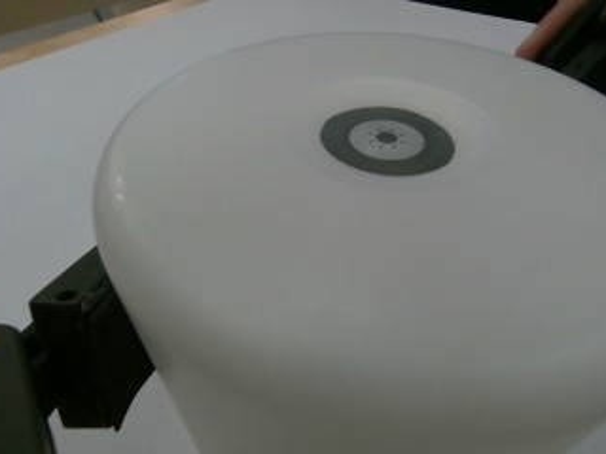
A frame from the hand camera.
Point column 53, row 55 is how far from the vessel seen at column 389, row 284? No need to be exact.
Answer: 0.44 m
Any idea how far point column 578, row 40 is from point column 112, row 420? No need to be exact.
Answer: 0.17 m
Report the depth value at the vessel seen at column 389, row 284. No need to be exact.
Answer: 0.04 m
In this picture, how far from the camera is point column 447, row 29? No need to be exact.
Answer: 0.41 m
What depth does the camera see point column 499, row 31 at? No need to be exact.
Answer: 0.41 m
Straight-line distance, point column 447, row 29 to point column 46, row 159? No need to be exact.
Answer: 0.38 m
How far away from the viewer does point column 46, row 159 sit? No need to be exact.
Answer: 0.26 m
Please determine how far apart point column 499, row 31 and point column 419, row 375 are. No need to be exact.
Answer: 0.47 m
